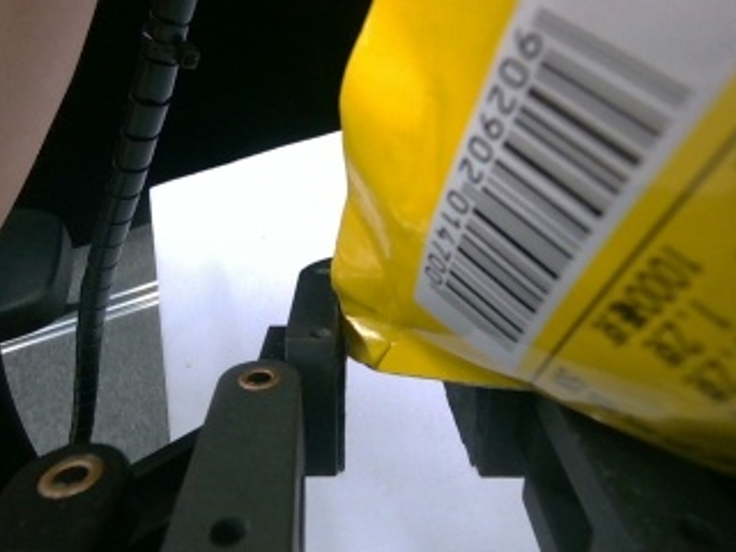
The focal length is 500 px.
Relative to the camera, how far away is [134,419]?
994 mm

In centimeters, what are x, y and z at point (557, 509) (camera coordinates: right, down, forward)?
(2.6, 3.2, 6.9)

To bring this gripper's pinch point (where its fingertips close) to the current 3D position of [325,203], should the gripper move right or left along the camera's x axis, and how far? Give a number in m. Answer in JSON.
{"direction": "left", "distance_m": 0.034}

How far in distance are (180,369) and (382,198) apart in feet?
0.69

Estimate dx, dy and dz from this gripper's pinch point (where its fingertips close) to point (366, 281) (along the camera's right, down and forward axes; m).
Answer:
(-0.006, -0.005, -0.021)

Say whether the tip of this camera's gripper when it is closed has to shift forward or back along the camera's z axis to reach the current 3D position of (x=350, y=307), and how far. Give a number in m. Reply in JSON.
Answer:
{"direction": "back", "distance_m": 0.026}

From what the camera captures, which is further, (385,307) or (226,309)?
(226,309)

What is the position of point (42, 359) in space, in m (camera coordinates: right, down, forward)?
(-0.749, 0.193, 1.122)

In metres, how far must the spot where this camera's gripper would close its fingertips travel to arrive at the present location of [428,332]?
0.02

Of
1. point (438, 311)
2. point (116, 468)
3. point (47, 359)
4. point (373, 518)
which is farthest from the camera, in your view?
point (47, 359)

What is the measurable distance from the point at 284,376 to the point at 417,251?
0.097ft

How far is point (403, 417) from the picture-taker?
0.23 metres

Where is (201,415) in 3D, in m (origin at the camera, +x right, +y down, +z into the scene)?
(-0.081, 0.067, 0.239)

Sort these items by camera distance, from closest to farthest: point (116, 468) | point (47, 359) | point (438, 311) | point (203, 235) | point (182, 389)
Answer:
point (116, 468)
point (438, 311)
point (182, 389)
point (203, 235)
point (47, 359)

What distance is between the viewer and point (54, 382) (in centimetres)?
107.6

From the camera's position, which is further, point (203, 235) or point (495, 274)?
point (203, 235)

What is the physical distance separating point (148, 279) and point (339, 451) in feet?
4.25

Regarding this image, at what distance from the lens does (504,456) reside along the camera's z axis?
0.08 metres

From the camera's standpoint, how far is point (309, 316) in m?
0.09

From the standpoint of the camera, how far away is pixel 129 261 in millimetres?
1317

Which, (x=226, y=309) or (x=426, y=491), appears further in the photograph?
(x=226, y=309)

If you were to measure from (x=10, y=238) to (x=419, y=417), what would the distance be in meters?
0.22

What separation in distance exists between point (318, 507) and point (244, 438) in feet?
0.53

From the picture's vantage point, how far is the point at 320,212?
32.7 cm

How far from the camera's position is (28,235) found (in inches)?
9.75

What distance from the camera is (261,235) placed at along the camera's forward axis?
0.32 metres

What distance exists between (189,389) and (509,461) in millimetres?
203
